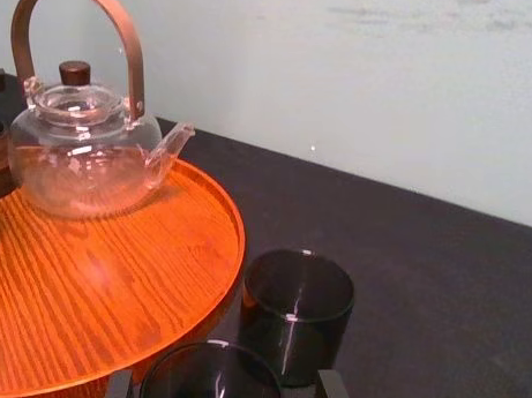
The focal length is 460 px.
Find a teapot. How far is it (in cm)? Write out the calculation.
Pixel: (89, 155)
Endpoints: (18, 4), (134, 207)
Apparent span = √((134 - 18)² + (207 - 4)²) = 234 px
Actual span ≈ 19.3 cm
Depth = focal length · actual span / apparent span = 460 · 19.3 / 234 = 37.9 cm
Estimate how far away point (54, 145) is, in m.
0.39
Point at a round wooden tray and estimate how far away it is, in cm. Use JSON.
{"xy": [20, 333], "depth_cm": 30.3}
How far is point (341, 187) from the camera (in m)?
0.49
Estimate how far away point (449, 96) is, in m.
0.43
